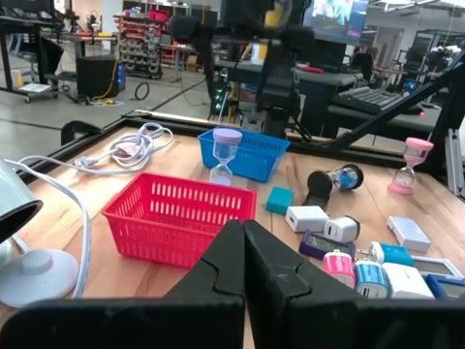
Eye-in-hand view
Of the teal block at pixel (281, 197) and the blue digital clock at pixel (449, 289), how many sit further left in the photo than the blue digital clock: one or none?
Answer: One.
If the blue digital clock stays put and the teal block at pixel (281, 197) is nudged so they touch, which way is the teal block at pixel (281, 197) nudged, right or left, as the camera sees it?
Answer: Right.
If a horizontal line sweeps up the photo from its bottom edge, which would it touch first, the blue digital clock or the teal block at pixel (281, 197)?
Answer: The blue digital clock.
